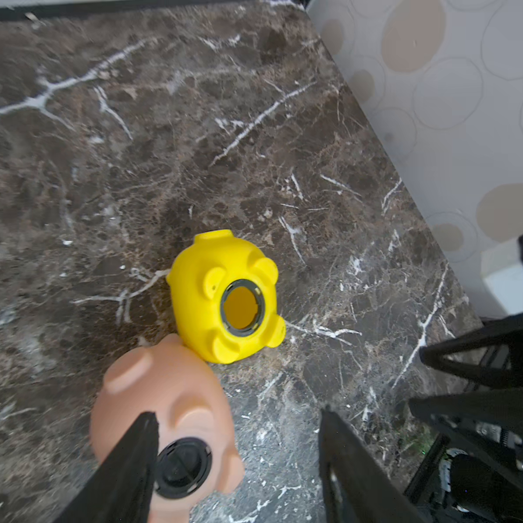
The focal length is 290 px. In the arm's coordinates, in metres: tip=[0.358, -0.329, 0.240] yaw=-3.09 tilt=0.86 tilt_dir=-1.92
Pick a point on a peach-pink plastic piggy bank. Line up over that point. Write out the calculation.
Peach-pink plastic piggy bank: at (161, 378)
Going straight down, the gripper lands at: (163, 392)
Offset right in the picture: about -0.001 m
Offset up in the picture: about 0.008 m
Picture right, in the arm's axes = (cos(yaw), sin(yaw)) = (cos(-3.09), sin(-3.09)) = (-0.999, -0.052)
Picture up, in the arm's axes = (-sin(yaw), cos(yaw)) = (0.052, -0.999)
Move = offset right * picture right + offset up * picture up = -0.001 * (-0.999, -0.052) + 0.008 * (0.052, -0.999) = (0.001, -0.008) m
New position = tip + move = (0.358, -0.329) + (0.001, -0.008) = (0.359, -0.337) m
Length of the move = sqrt(0.001^2 + (-0.008)^2) = 0.008 m
Lined up before moving (within 0.02 m)? 0.008 < 0.02, so yes
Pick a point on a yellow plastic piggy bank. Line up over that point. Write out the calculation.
Yellow plastic piggy bank: at (222, 276)
Going straight down, the gripper lands at: (163, 392)
Offset right in the picture: about 0.041 m
Offset up in the picture: about 0.081 m
Picture right, in the arm's axes = (cos(yaw), sin(yaw)) = (cos(-3.09), sin(-3.09)) = (-0.999, -0.052)
Picture up, in the arm's axes = (-sin(yaw), cos(yaw)) = (0.052, -0.999)
Move = offset right * picture right + offset up * picture up = 0.041 * (-0.999, -0.052) + 0.081 * (0.052, -0.999) = (-0.037, -0.083) m
New position = tip + move = (0.358, -0.329) + (-0.037, -0.083) = (0.321, -0.412) m
Length of the move = sqrt((-0.037)^2 + (-0.083)^2) = 0.091 m
Lined up before moving (within 0.02 m)? 0.091 >= 0.02, so no
